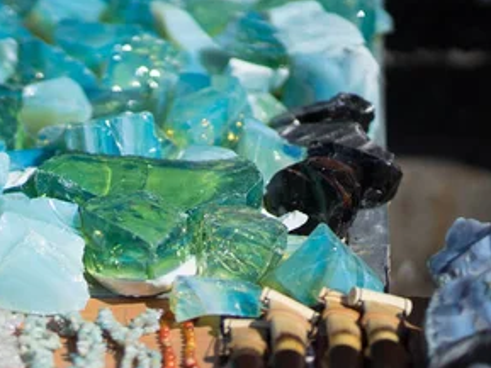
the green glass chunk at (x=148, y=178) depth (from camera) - 38.5in
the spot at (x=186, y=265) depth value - 36.5in
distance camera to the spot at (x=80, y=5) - 48.7in
